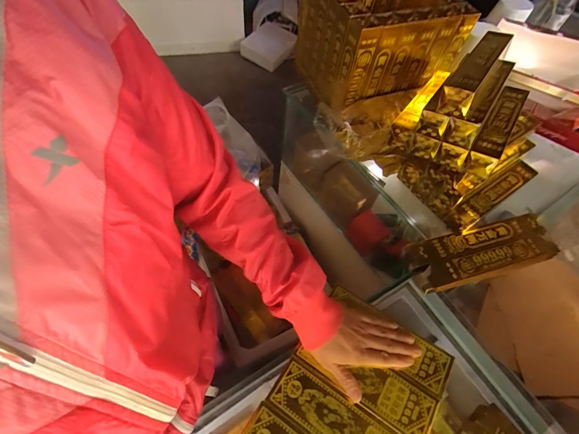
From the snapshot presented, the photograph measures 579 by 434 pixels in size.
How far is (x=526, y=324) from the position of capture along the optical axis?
4.610 ft

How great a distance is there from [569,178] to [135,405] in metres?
1.007

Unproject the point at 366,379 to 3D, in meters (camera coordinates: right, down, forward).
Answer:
(0.105, 0.221, 0.428)

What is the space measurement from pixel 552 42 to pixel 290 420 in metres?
0.965

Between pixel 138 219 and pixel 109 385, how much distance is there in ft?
0.365

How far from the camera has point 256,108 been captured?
227.0cm

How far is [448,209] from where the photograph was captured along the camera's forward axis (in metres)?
0.599

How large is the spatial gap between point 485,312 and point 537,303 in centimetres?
27.6

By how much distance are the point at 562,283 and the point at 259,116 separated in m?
2.013

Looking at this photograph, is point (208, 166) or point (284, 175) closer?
point (208, 166)

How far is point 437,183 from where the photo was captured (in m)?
0.586

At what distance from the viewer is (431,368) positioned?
443mm

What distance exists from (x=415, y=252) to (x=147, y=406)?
45.6 cm

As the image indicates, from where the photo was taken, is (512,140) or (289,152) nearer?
(512,140)

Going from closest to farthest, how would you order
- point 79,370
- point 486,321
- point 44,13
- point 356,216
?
point 44,13 → point 79,370 → point 356,216 → point 486,321

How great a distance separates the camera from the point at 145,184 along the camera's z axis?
0.217 m

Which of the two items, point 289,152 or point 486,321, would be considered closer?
point 289,152

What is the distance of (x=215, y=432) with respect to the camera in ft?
1.773

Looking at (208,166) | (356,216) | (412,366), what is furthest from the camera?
(356,216)

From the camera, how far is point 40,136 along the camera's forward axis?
16.4cm

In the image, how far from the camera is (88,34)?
0.177 metres

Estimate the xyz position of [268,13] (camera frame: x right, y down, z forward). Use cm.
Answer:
(-16.2, -154.5, 238.5)

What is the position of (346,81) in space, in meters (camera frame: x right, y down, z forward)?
(0.111, -0.267, 0.618)
